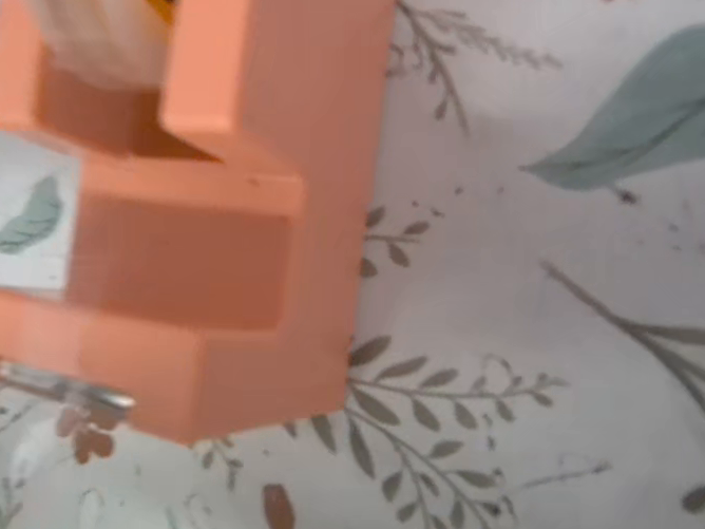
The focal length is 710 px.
[INFO] range to the point at (319, 402): 12.3 cm
[INFO] distant one of the point at (688, 202), the point at (239, 410): The point at (688, 202)
[INFO] depth at the point at (579, 371): 12.4 cm
[INFO] viewer distance to the point at (174, 506): 14.3 cm
